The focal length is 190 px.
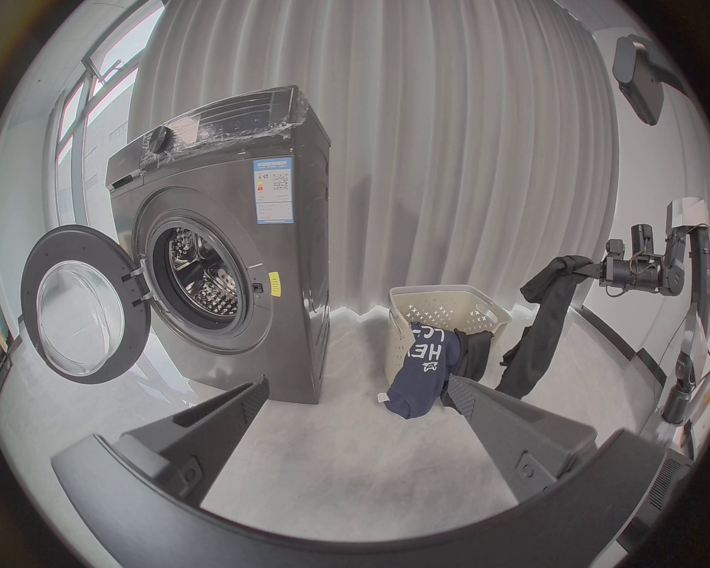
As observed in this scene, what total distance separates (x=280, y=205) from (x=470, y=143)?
0.892 metres

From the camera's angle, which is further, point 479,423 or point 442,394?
point 442,394

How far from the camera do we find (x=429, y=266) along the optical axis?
1007mm

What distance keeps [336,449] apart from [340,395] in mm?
205

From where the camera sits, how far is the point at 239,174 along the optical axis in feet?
0.916

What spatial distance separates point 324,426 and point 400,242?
86.9 centimetres

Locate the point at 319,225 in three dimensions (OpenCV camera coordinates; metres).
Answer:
(-0.100, -0.165, 0.528)

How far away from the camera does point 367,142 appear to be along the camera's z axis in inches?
27.66

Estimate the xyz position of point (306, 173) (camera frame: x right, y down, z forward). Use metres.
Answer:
(-0.095, -0.217, 0.338)

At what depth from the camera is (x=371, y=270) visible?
1.006 metres

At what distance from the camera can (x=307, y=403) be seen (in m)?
0.595

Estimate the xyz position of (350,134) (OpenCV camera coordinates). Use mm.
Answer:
(-20, -671, 726)

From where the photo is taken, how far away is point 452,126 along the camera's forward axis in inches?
26.22

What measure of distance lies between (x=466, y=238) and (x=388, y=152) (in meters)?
0.606

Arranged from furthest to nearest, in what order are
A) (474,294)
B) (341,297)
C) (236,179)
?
(341,297)
(474,294)
(236,179)

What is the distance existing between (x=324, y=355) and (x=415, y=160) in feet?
3.066

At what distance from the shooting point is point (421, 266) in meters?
0.982

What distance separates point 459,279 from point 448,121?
0.832 metres

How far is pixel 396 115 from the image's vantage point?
0.681 metres

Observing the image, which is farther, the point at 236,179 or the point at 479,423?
the point at 236,179

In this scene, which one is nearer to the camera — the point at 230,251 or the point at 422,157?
the point at 230,251

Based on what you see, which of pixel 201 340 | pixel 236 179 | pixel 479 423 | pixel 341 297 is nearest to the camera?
pixel 479 423

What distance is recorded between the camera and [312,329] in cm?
50.3
